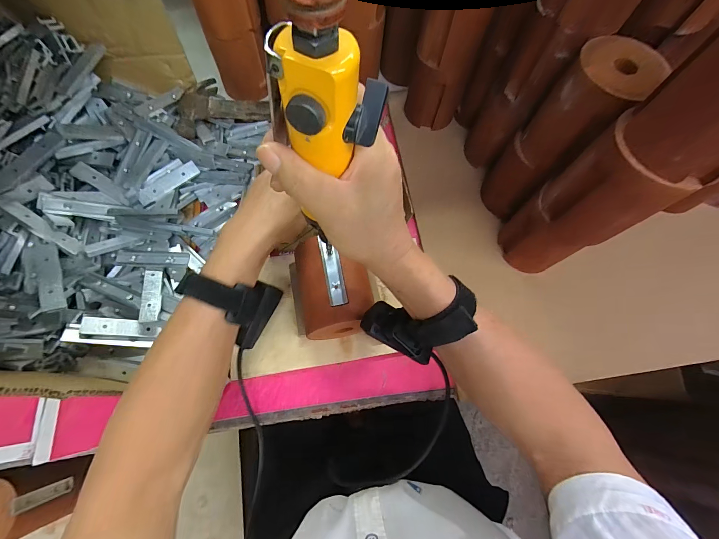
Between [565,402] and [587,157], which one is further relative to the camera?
[587,157]

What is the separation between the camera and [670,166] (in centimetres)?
21.5

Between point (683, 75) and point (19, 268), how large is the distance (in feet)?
1.876

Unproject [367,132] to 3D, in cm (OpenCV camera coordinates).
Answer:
(0.4, -7.0, 16.2)

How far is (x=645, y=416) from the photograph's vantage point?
86.2 centimetres

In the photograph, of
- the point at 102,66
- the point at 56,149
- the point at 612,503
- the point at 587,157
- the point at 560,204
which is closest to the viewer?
the point at 612,503

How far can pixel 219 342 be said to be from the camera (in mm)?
257

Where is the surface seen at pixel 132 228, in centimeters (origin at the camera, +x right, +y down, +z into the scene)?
(-28.2, -5.2, 38.9)

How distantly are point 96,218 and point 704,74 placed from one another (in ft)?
1.858

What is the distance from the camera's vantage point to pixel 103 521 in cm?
20.0

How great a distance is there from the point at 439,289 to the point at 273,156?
144 millimetres

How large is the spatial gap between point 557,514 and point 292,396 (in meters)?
0.256

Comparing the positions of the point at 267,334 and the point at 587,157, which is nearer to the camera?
the point at 587,157

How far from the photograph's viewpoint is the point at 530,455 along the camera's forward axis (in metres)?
0.247

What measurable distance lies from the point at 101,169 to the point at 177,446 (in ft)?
1.198

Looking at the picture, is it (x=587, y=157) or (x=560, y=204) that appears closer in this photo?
(x=587, y=157)

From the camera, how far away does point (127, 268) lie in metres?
0.384

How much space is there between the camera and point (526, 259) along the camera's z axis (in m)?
0.382

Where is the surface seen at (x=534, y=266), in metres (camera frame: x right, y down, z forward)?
(0.213, -0.004, 0.382)

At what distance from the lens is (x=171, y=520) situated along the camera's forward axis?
0.738ft

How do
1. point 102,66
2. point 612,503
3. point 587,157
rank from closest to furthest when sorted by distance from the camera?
point 612,503 → point 587,157 → point 102,66

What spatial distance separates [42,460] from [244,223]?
1.078 feet

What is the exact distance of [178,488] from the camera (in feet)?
0.770
